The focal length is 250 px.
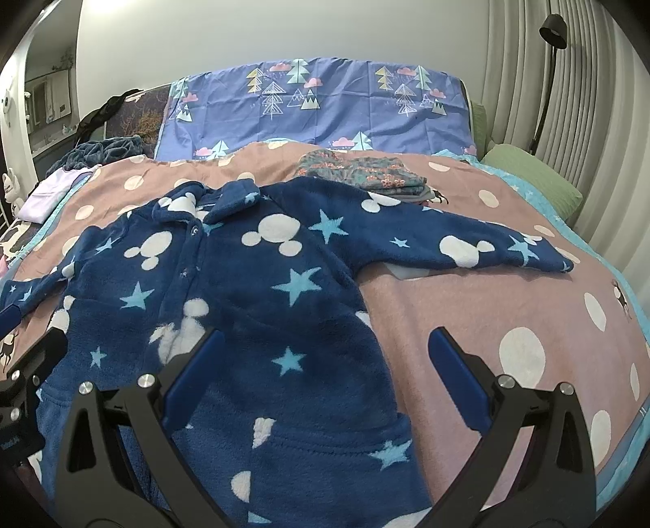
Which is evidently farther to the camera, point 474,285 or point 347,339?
point 474,285

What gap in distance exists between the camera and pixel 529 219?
519 mm

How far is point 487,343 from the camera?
202mm

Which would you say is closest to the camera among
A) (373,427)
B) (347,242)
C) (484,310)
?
(373,427)

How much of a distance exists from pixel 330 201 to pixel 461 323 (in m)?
0.244

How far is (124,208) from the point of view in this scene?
1.662 feet

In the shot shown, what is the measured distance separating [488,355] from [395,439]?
13.0 centimetres

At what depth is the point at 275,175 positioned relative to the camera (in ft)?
2.117

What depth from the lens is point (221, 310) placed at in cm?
23.0

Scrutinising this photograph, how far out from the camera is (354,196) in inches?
14.58

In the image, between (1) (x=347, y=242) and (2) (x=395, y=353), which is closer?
(2) (x=395, y=353)

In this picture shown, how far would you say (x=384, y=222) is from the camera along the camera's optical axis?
1.122ft

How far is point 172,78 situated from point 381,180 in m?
1.341

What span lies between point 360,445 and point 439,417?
6.9 centimetres

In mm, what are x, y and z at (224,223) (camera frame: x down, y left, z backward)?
(-51, 149, -346)

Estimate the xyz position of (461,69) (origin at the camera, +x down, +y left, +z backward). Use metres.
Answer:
(-1.103, -0.795, -0.976)

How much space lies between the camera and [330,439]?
0.137 meters

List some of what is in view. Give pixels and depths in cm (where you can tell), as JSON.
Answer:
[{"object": "folded floral garment", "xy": [362, 173], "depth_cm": 40.0}, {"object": "pillow", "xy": [532, 171]}]
